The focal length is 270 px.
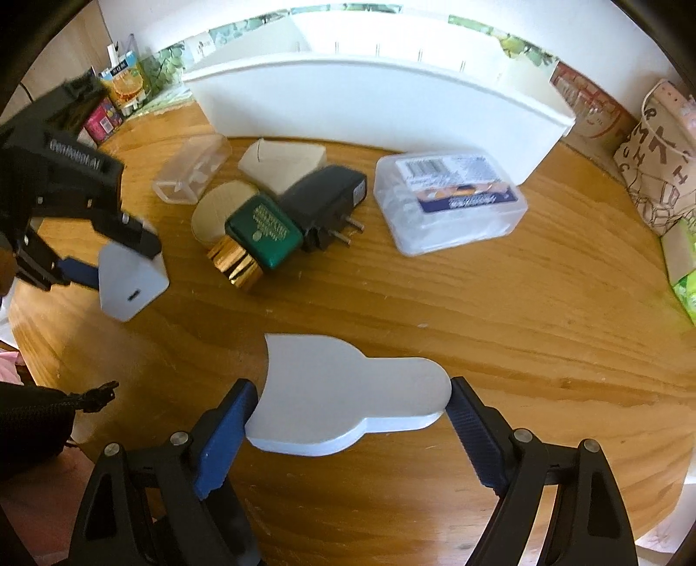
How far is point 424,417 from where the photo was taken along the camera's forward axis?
98mm

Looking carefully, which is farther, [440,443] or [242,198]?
[242,198]

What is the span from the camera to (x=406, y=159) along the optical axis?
14.0 centimetres

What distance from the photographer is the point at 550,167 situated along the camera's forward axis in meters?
0.189

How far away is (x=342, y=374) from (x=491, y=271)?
11.2 cm

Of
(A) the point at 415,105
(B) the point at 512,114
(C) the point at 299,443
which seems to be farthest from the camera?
(A) the point at 415,105

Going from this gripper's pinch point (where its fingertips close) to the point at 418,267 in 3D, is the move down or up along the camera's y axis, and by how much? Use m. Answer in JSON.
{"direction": "up", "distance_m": 0.060}

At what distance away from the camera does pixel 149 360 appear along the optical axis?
137 mm

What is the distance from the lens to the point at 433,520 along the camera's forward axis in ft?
0.353

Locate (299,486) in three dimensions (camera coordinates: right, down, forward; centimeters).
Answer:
(-2.8, 9.3, 11.6)

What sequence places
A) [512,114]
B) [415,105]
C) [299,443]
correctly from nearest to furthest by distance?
[299,443]
[512,114]
[415,105]

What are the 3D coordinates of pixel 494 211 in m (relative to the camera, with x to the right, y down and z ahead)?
(0.079, -0.054, 0.128)

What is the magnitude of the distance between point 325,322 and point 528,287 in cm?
13.1

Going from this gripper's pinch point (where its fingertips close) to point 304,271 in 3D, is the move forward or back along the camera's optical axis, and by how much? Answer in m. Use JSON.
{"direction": "forward", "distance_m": 0.024}

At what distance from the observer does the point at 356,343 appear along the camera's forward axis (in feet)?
0.458

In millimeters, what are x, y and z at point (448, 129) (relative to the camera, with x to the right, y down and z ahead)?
(65, -120, 144)

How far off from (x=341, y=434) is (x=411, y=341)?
66 millimetres

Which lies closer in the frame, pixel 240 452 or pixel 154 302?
pixel 240 452

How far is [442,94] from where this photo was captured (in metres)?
0.117

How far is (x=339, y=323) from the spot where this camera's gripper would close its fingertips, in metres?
0.032

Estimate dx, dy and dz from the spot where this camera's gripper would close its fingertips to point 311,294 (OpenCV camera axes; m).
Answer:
(-0.024, -0.044, 0.019)

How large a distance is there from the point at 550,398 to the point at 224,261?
19.8cm

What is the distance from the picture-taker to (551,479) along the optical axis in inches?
2.10

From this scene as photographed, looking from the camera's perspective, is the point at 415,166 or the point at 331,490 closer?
the point at 331,490

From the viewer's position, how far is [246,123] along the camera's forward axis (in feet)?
0.577

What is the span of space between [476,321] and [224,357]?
0.145 metres

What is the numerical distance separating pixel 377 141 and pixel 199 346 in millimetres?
188
